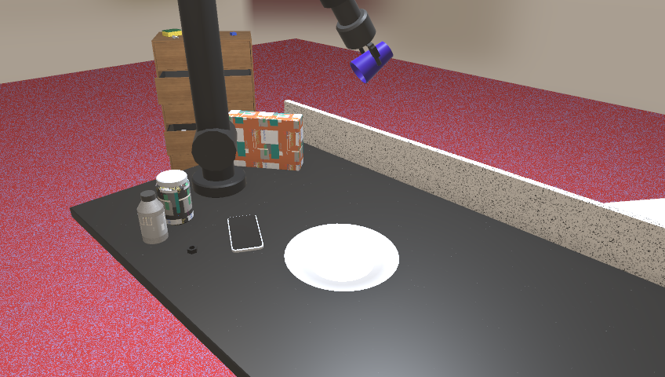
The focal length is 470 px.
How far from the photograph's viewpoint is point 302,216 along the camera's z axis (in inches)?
45.40

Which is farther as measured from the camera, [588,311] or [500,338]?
[588,311]

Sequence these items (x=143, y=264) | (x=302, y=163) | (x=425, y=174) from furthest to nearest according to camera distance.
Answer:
1. (x=302, y=163)
2. (x=425, y=174)
3. (x=143, y=264)

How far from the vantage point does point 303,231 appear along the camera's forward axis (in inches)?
41.49

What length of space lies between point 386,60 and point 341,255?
51.3 cm

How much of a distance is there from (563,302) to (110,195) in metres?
1.093

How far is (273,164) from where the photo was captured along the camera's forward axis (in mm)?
1384

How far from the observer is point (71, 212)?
1169 mm

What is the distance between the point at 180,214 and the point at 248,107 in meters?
1.819

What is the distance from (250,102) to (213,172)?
5.458 ft

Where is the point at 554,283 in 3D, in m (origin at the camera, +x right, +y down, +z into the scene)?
(0.447, 0.190, 0.943)

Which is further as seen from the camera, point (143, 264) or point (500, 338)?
point (143, 264)

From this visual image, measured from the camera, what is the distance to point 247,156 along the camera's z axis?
4.542 feet

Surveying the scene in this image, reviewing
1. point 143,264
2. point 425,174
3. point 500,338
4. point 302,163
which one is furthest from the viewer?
point 302,163

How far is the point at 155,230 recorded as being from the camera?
1.022 metres

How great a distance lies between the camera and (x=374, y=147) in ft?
4.472

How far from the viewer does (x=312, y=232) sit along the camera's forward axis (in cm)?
105.8

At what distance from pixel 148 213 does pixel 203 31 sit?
42.4 centimetres

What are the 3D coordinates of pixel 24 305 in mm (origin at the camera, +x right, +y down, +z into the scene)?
(-1212, 462, 1847)

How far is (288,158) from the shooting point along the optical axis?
136.8 centimetres

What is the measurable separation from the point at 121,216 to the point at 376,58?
2.380 feet

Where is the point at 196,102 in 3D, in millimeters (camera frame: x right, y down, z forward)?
(-332, -209, 1144)

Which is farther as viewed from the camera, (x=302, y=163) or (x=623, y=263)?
(x=302, y=163)
